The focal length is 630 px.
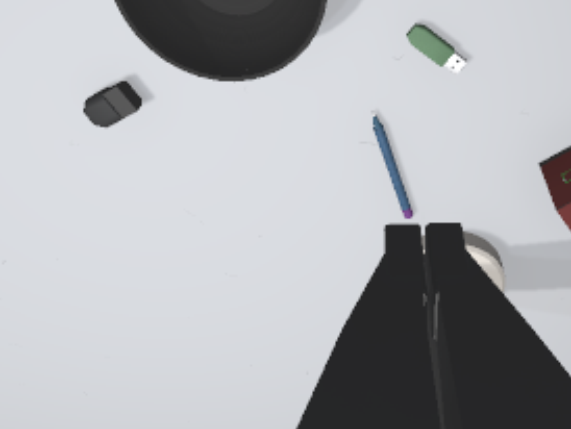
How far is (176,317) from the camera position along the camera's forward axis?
0.595 metres

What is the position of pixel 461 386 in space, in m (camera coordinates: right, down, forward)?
(0.030, 0.030, 0.108)

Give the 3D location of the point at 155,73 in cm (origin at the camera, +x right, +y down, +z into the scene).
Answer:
(-9.0, -9.8, 44.7)

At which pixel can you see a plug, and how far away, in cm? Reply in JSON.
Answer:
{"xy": [436, 48], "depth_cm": 39.5}

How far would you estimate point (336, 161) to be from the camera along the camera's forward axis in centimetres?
46.9

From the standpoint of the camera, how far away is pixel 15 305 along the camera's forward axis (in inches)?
24.00

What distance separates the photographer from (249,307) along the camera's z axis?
0.576m

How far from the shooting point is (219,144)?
0.475 metres

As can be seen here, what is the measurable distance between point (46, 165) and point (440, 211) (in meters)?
0.305

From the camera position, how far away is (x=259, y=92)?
444mm

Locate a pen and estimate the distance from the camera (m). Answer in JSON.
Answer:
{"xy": [392, 167], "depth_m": 0.457}

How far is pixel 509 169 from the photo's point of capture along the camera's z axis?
0.452 metres

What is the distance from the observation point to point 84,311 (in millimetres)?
604
